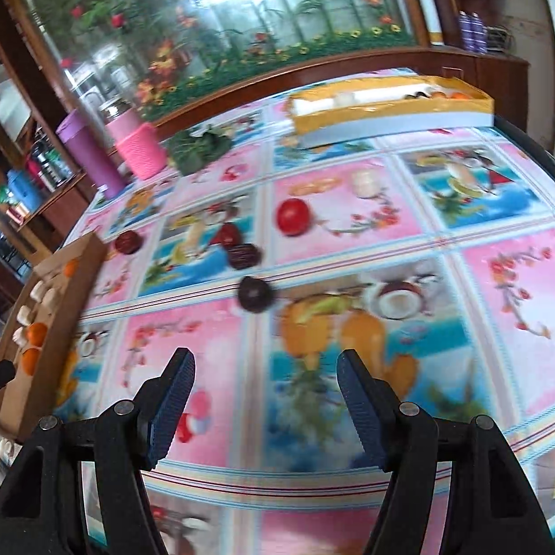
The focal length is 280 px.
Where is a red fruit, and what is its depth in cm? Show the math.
Location: (292, 214)
Edges: (293, 198), (293, 236)
Span in the image = 236 - 198 = 38 px
Physical span ≈ 3.2 cm
Distance from the camera = focal length · physical span / span in the image = 280 · 3.2 / 38 = 23.6 cm
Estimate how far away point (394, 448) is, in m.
0.06
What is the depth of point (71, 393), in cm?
21.1
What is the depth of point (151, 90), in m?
1.05
